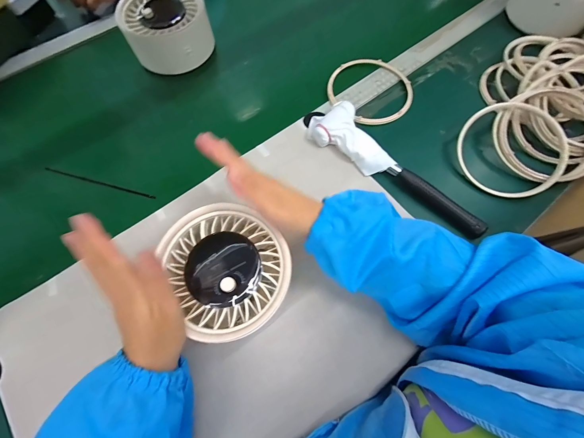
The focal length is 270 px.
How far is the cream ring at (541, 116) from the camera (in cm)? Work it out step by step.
Edges: (456, 150), (569, 150)
Physical size ≈ 16.0 cm
Apparent size = 569 − 456 = 113 px
Distance = focal length × physical size / apparent size = 270 × 16.0 / 113 = 38.2 cm
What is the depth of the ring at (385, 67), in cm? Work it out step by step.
Edges: (326, 92), (413, 92)
Physical size ≈ 14.2 cm
Apparent size = 413 − 326 = 87 px
Distance = focal length × physical size / apparent size = 270 × 14.2 / 87 = 44.1 cm
